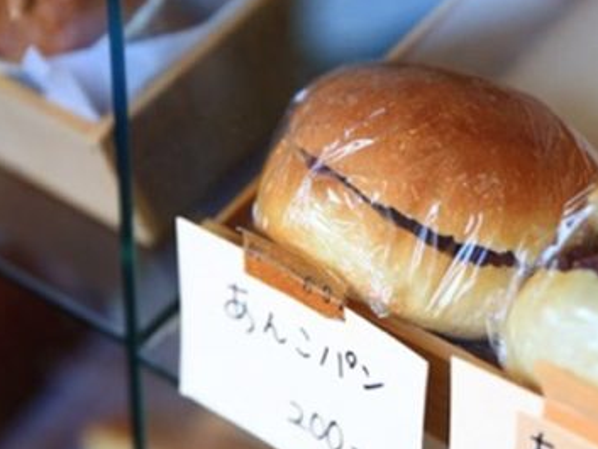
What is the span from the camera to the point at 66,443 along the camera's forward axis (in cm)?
152

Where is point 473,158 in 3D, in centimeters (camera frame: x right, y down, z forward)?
(8, -3, 76)

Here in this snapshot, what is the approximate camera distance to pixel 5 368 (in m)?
1.63

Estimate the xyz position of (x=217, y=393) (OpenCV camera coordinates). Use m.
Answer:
(-0.04, 0.08, 0.83)

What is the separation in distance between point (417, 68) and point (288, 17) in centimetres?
22

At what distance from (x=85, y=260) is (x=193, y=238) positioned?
0.27 meters

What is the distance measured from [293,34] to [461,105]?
10.0 inches

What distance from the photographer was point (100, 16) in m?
1.04

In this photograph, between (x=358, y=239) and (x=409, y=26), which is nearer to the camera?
(x=358, y=239)

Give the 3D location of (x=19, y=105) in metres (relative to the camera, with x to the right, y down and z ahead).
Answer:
(-0.17, -0.07, 1.02)

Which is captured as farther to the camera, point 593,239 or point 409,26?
point 409,26

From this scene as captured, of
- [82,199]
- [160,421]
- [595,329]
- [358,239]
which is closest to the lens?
[595,329]

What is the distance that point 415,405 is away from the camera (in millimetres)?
706

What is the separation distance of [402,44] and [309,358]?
291 mm

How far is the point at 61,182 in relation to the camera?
1064 millimetres

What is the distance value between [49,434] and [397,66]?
812 mm

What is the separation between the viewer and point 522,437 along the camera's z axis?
657 mm

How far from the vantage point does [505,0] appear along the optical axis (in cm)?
101

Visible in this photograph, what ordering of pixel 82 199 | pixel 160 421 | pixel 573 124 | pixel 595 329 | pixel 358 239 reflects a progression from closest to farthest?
pixel 595 329 < pixel 358 239 < pixel 573 124 < pixel 82 199 < pixel 160 421

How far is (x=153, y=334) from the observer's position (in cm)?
93

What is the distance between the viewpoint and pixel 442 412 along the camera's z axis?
2.42 ft

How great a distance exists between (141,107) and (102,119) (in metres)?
0.03

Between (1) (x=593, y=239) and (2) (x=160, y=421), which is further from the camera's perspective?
(2) (x=160, y=421)
